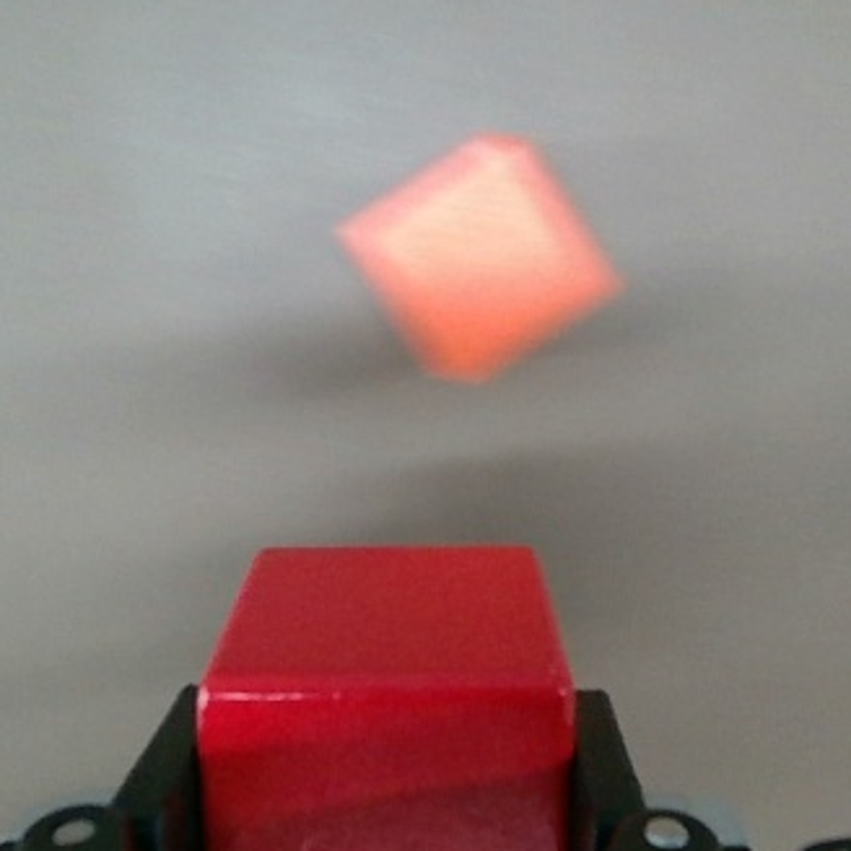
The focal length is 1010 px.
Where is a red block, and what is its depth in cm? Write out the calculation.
Pixel: (387, 694)
Edges: (201, 760), (569, 760)
Apparent size = 569 - 201 = 368 px
Actual size ~ 5.0 cm
Distance from the camera = focal length * actual size / apparent size = 1010 * 5.0 / 368 = 13.7 cm
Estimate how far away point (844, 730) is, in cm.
34.5
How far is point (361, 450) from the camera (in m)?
0.323
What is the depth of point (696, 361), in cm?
32.4
